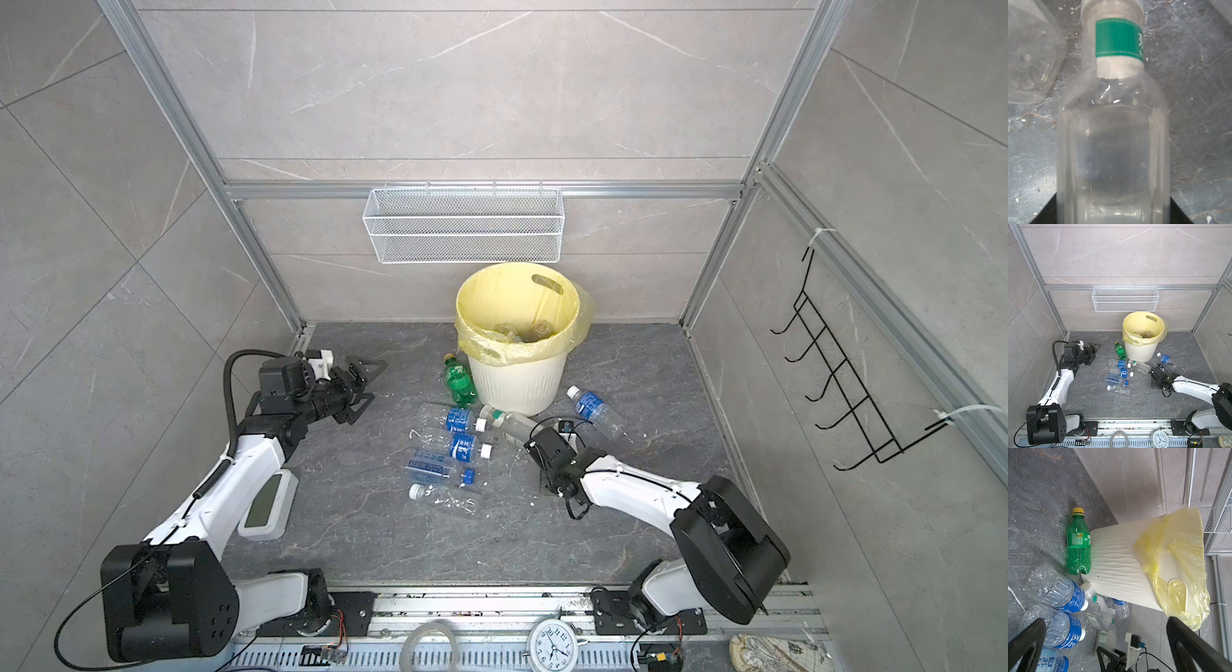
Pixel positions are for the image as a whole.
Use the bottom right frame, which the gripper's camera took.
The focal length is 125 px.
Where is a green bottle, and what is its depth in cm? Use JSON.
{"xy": [1079, 549], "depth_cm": 30.5}
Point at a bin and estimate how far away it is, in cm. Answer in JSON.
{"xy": [1114, 556], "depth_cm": 31.3}
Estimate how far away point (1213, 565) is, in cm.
74.4
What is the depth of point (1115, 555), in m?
0.311
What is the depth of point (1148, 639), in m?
0.778
